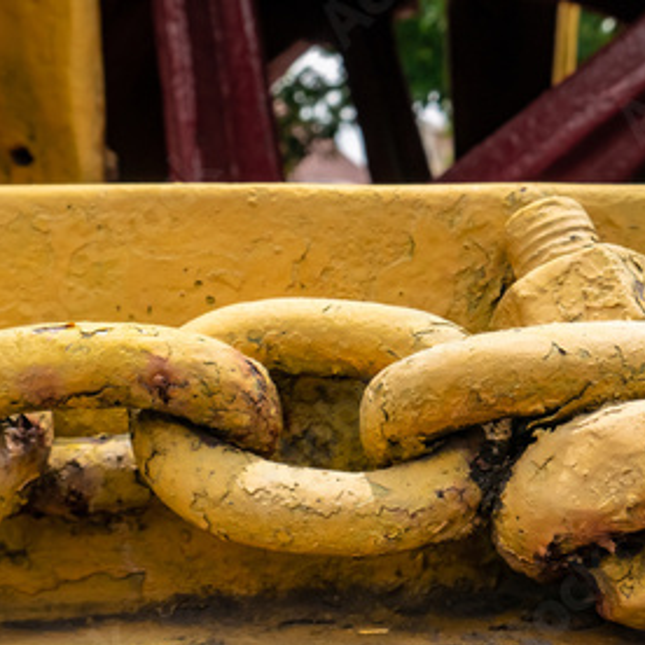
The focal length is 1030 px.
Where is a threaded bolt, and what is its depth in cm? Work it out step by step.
Location: (548, 232)
Endpoints: (510, 251), (587, 213)
Apparent size = sqrt((587 - 510)^2 + (251 - 213)^2) = 86 px
Physical size: about 1.9 cm
Distance = focal length * physical size / apparent size = 1030 * 1.9 / 86 = 22.8 cm
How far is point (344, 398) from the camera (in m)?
0.23
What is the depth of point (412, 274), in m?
0.24
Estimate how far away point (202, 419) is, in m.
0.19
